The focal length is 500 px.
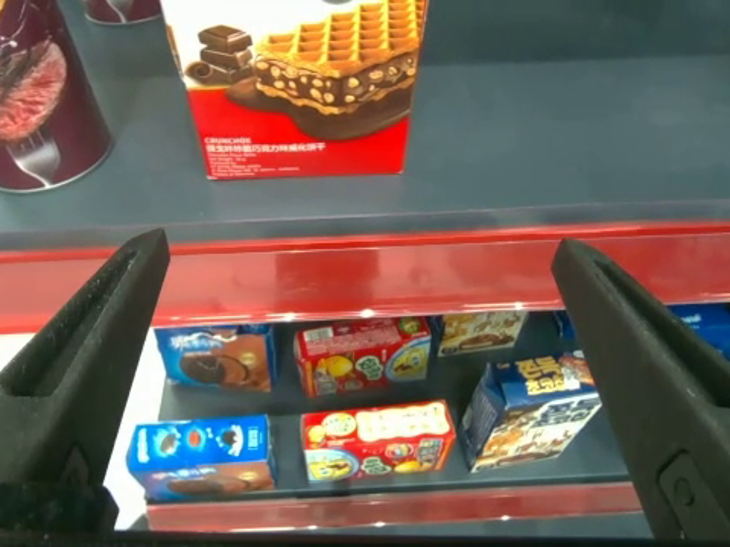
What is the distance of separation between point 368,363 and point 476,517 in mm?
203

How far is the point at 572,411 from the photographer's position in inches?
18.32

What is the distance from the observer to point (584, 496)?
1.780 ft

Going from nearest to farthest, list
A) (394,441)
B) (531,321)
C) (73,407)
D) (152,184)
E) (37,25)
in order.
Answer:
(73,407), (37,25), (152,184), (394,441), (531,321)

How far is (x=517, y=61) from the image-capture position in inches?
12.77

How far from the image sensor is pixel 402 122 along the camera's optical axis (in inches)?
8.92

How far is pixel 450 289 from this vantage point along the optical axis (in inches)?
9.40

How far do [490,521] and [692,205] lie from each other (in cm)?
43.2

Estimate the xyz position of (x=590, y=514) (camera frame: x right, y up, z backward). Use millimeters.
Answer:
(248, -267, -566)

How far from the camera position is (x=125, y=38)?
33.2 cm

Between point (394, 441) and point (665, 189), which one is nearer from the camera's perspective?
point (665, 189)

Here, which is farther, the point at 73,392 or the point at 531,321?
the point at 531,321

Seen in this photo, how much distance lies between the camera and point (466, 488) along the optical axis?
20.78 inches

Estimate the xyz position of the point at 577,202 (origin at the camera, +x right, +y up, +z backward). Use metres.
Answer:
(0.097, 0.033, -0.240)

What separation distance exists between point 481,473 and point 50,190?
1.573ft

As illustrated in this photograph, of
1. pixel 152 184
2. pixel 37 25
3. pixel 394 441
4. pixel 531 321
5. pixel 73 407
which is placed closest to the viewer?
pixel 73 407

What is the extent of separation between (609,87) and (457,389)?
37.9 cm

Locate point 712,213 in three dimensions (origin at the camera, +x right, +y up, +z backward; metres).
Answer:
(0.162, 0.028, -0.247)

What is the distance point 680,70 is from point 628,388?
30.7 centimetres

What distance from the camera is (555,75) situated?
1.038ft

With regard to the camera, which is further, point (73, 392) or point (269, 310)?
point (269, 310)

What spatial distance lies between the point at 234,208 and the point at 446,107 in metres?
0.138

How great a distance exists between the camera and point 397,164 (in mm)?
243
